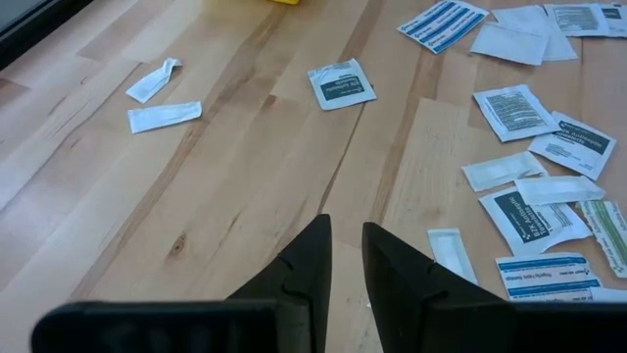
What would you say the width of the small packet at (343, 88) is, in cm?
4.9

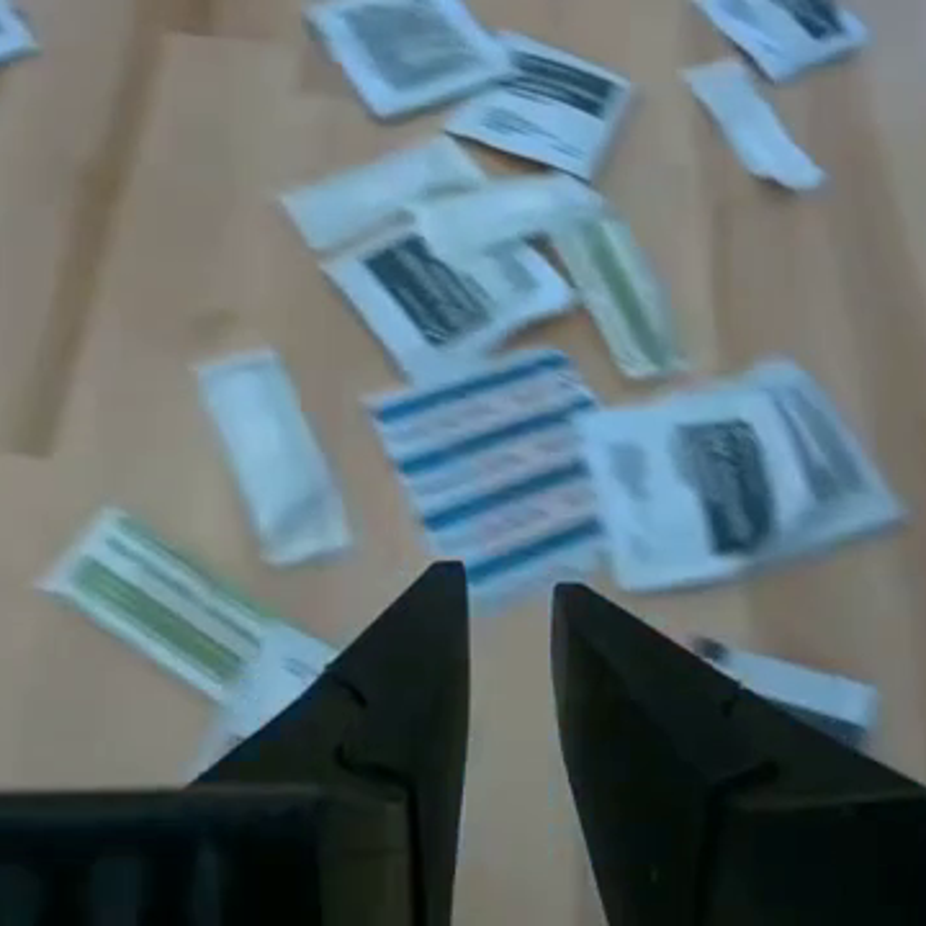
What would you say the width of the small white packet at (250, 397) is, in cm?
2.1

